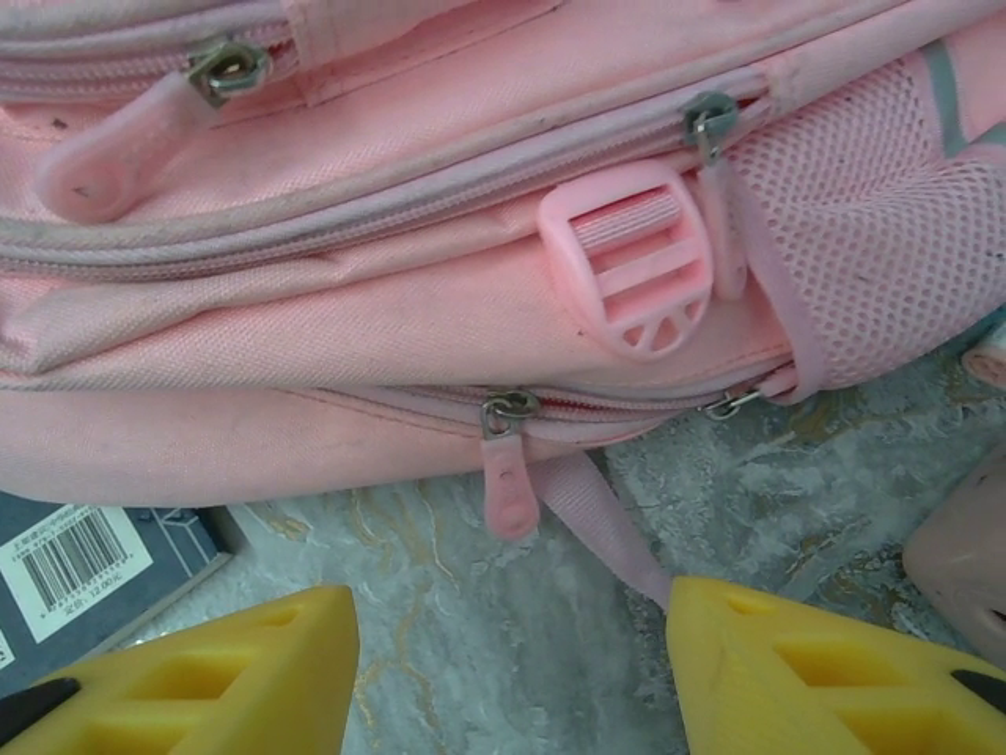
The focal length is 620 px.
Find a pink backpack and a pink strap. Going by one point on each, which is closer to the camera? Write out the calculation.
Pink backpack: at (326, 244), depth ~ 10.1 cm
Pink strap: at (571, 486), depth ~ 17.0 cm
Depths: 10.1 < 17.0
Closer: pink backpack
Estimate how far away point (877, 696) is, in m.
0.059
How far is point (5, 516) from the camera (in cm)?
17.3
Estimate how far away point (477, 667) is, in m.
0.170
